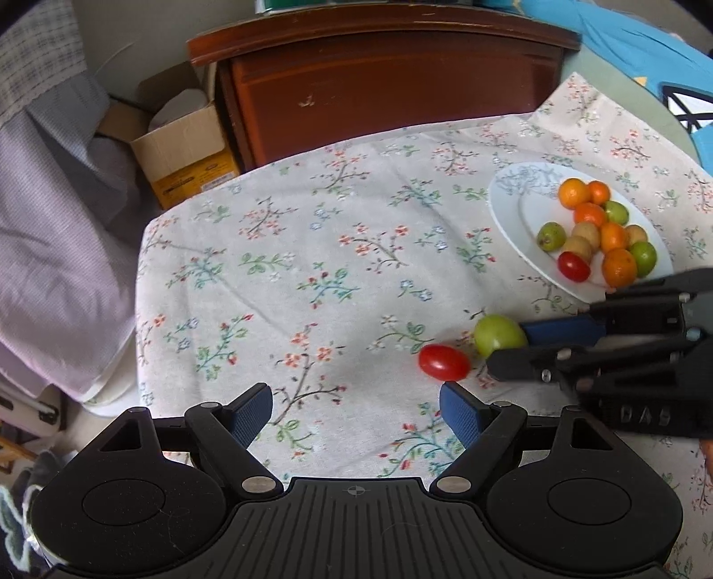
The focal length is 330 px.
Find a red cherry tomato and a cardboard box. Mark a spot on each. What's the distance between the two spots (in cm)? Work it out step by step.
Red cherry tomato: pixel (444, 362), depth ≈ 18.0 cm
Cardboard box: pixel (187, 147), depth ≈ 36.6 cm
Offset in the image plane ≈ 36.9 cm
Depth offset = 36.6 - 18.0 = 18.6 cm
Distance = √(offset in the image plane² + depth offset²) = √(36.9² + 18.6²) = 41.3 cm
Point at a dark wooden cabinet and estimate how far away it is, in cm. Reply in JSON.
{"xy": [383, 85], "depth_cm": 29.3}
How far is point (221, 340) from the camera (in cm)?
21.4
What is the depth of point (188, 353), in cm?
20.8
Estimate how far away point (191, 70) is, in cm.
47.8
